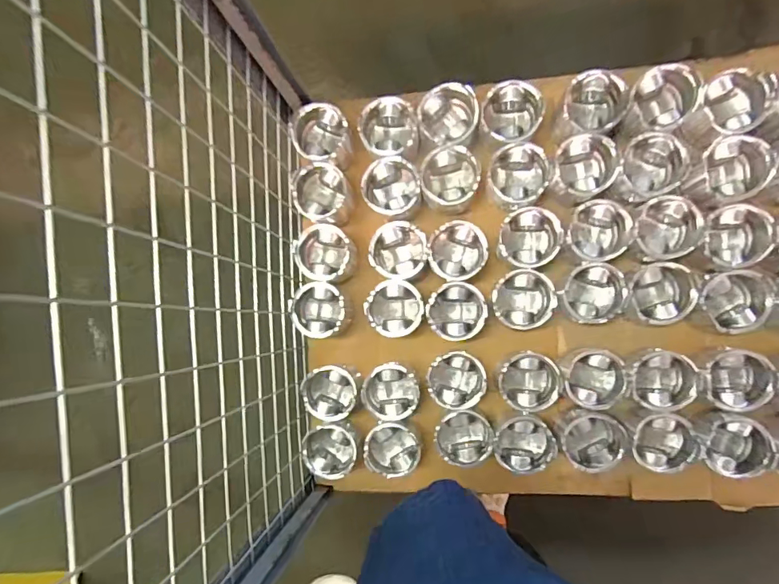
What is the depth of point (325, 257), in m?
0.767
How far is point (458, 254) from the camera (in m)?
0.733
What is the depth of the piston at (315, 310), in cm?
82.2
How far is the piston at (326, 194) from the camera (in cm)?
80.7
